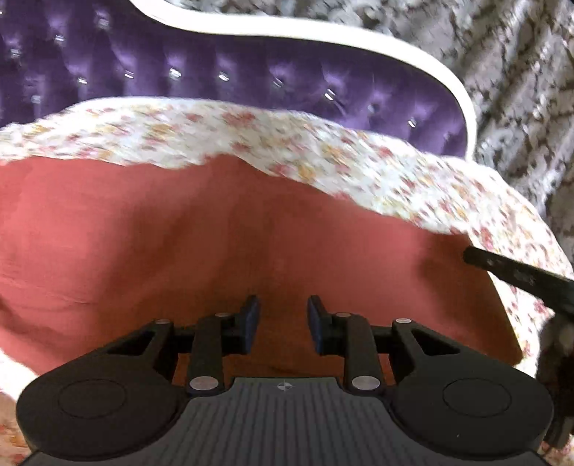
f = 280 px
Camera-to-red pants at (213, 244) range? approx. 20.1 cm
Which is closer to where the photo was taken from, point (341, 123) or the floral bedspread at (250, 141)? the floral bedspread at (250, 141)
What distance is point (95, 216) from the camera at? approx. 18.7 cm
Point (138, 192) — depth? approx. 21.6 cm
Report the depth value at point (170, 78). approx. 40.5 cm
